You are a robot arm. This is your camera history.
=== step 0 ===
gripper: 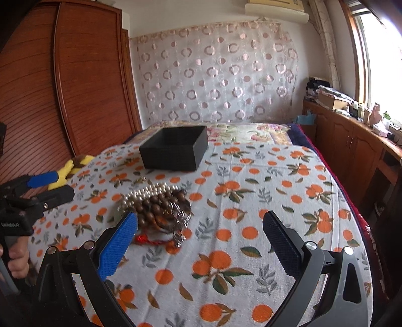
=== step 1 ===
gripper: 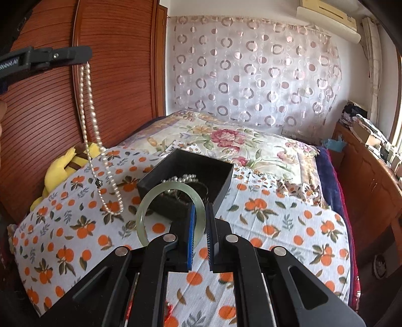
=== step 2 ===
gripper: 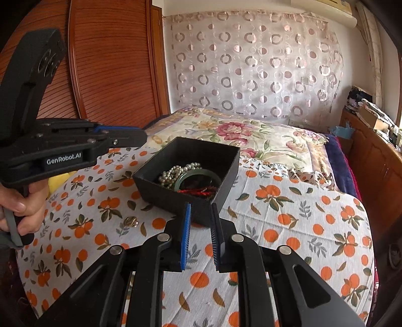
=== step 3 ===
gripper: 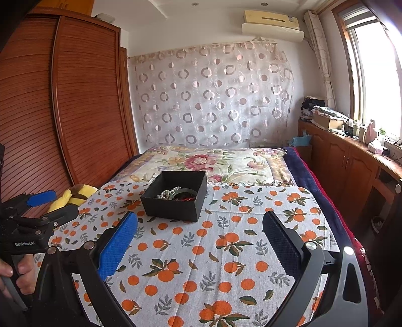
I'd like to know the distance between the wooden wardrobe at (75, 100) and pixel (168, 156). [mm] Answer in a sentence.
From the wooden wardrobe at (75, 100) to pixel (168, 156) it is 944 mm.
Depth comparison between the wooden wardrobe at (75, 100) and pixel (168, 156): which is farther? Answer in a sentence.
Of the wooden wardrobe at (75, 100) and pixel (168, 156), the one sitting further away is pixel (168, 156).
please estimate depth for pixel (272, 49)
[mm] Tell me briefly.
Pixel (272, 49) has a depth from the camera of 1461 mm.
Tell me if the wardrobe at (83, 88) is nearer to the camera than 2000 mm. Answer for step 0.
yes
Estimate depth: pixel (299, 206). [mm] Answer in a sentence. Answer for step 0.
The estimated depth of pixel (299, 206) from the camera is 204 mm.
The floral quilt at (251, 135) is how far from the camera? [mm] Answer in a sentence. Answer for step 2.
From the look of it, the floral quilt at (251, 135) is 997 mm from the camera.
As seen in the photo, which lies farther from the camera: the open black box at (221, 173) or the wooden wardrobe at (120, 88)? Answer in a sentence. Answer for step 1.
Between the open black box at (221, 173) and the wooden wardrobe at (120, 88), the one lying at greater depth is the wooden wardrobe.
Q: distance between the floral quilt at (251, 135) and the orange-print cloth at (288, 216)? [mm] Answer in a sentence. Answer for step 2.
Measured in 3D, the distance from the floral quilt at (251, 135) to the orange-print cloth at (288, 216) is 879 mm.
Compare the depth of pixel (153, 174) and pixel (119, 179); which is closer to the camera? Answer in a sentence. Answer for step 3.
Measured from the camera, the closer of pixel (153, 174) and pixel (119, 179) is pixel (119, 179).
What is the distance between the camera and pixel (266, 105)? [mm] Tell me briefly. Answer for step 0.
Pixel (266, 105) has a depth from the camera of 1860 mm.
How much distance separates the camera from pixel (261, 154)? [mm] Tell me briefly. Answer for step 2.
Pixel (261, 154) sits 806 mm from the camera.
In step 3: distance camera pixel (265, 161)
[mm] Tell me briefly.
The camera sees pixel (265, 161) at a depth of 1179 mm.
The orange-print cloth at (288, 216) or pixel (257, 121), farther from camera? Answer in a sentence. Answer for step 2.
Comparing pixel (257, 121) and the orange-print cloth at (288, 216), the more distant object is pixel (257, 121).
